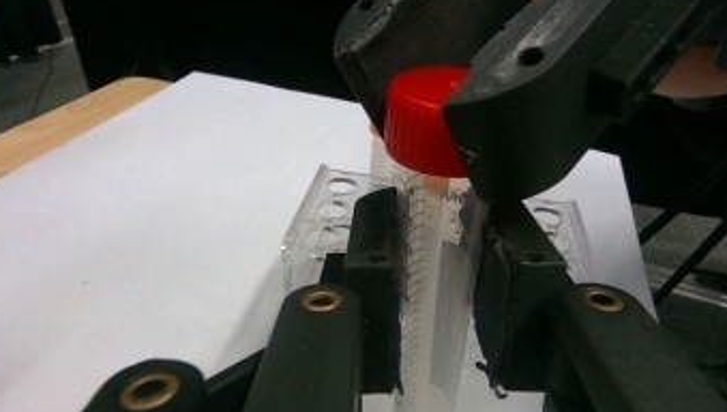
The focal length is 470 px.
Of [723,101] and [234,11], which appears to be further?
[234,11]

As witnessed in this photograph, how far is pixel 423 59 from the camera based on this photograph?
0.274ft

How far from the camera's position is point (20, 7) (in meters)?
2.063

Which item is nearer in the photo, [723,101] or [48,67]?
[723,101]

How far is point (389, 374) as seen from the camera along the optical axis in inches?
3.10

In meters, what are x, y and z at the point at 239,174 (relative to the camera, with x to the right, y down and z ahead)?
(-0.105, -0.027, 0.406)

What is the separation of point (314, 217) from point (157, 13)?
4.408ft

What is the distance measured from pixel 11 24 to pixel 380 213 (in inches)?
101.01

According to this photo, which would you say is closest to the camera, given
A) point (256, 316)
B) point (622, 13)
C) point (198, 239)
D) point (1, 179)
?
point (622, 13)

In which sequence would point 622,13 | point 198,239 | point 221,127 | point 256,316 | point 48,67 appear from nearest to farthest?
1. point 622,13
2. point 256,316
3. point 198,239
4. point 221,127
5. point 48,67

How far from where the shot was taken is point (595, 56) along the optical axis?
5.9cm

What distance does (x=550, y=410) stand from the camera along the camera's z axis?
7.3 cm

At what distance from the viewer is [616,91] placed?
0.199 ft

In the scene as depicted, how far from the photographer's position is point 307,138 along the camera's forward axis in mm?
463

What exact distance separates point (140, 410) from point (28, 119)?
205.5cm

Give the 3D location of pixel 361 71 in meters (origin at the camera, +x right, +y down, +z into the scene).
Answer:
(0.000, -0.022, 0.077)

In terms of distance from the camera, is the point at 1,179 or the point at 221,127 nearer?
the point at 1,179

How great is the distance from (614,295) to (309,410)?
0.048 metres

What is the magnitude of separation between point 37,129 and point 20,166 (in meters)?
0.074

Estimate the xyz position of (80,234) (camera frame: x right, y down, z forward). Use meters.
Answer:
(-0.196, 0.020, 0.334)

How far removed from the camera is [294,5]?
3.610 feet

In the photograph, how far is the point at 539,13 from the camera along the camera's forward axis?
0.060 m

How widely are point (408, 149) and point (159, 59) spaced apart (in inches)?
60.68
